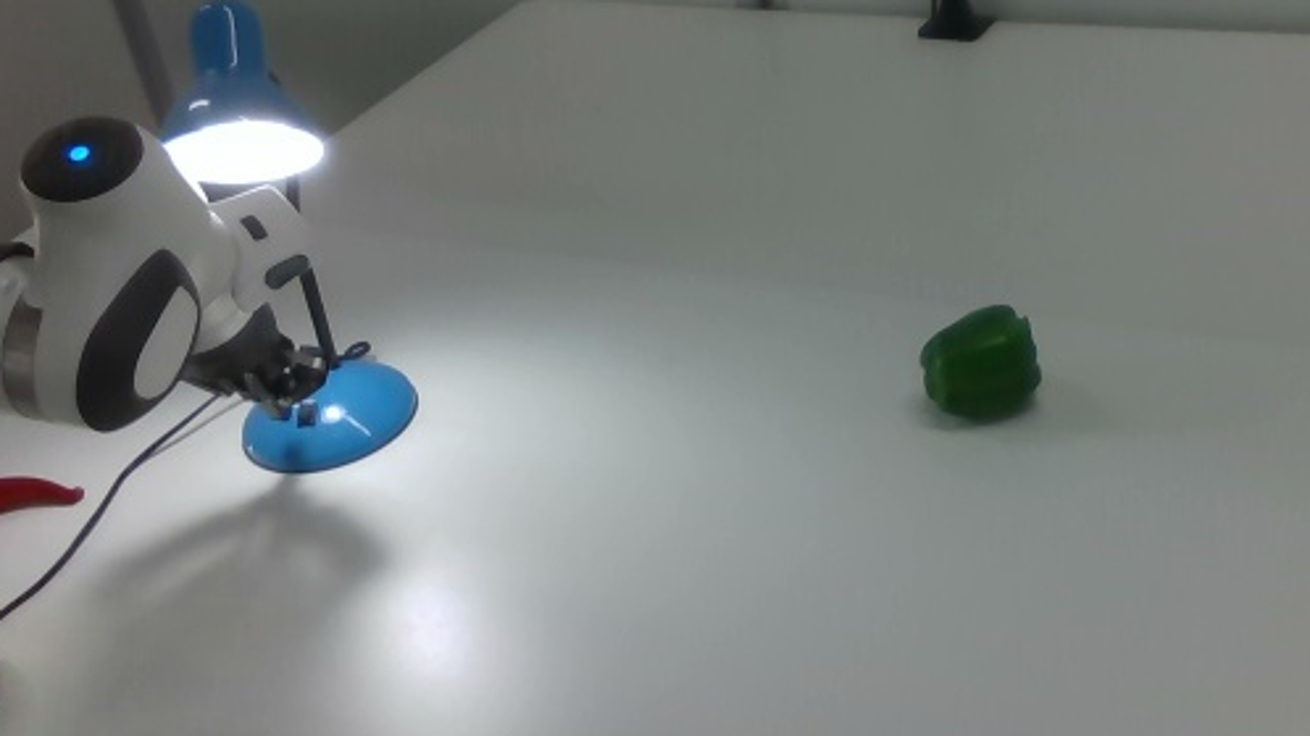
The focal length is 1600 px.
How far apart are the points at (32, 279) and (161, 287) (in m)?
0.070
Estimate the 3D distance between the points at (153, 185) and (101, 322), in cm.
8.6
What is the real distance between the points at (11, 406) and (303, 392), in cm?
26.9
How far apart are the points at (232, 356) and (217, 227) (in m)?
0.107
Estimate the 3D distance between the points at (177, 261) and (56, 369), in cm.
10.1
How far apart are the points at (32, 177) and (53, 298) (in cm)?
7.1
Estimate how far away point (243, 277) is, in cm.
104.6
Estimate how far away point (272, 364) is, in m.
1.144
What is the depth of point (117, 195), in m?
0.915
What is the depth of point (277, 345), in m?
1.135
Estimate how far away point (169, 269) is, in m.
0.954
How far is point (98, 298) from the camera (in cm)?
91.8
